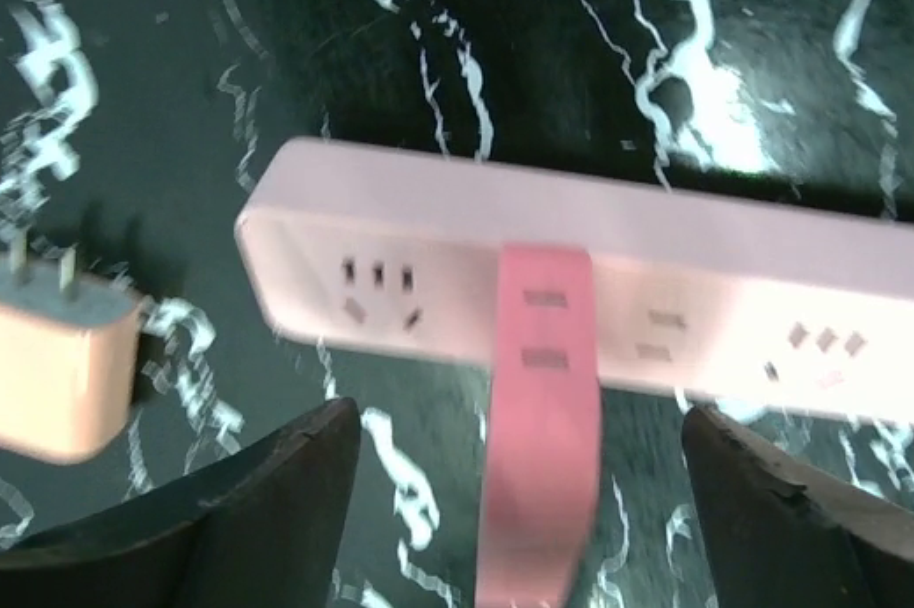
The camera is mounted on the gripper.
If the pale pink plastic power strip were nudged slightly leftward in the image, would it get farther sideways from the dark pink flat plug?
no
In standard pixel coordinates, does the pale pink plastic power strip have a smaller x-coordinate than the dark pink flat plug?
no
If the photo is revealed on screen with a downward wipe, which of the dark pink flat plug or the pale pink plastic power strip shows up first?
the pale pink plastic power strip
